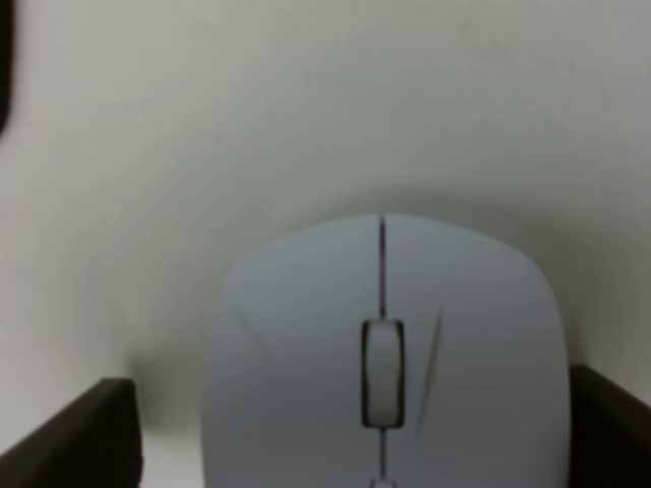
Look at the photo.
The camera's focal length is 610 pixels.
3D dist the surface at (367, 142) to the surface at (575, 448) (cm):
6.8
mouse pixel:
(386, 356)
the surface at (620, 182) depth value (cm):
10.1
